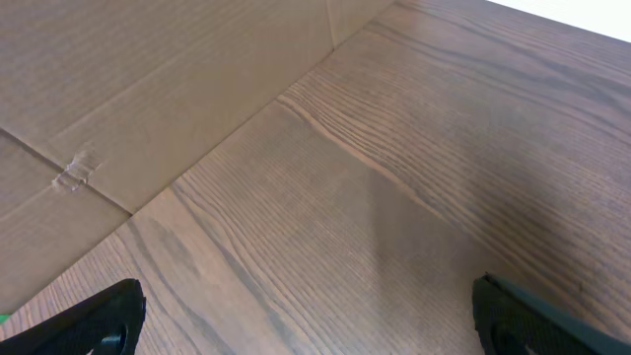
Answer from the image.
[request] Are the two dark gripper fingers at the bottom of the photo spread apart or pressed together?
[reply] Spread apart
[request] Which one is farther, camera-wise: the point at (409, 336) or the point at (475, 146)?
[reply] That would be the point at (475, 146).
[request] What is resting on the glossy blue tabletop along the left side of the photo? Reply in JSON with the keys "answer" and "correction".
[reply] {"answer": "brown cardboard", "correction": "The tabletop is brown with a wood grain, not glossy blue."}
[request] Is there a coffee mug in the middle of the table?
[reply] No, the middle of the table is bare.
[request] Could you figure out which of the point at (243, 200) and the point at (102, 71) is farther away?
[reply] The point at (243, 200) is deeper.
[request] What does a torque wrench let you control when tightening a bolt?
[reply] It lets you control how much turning force is applied to the bolt.
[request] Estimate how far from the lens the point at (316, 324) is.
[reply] Close to 308mm.
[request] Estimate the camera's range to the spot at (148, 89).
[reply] Somewhere near 342mm.
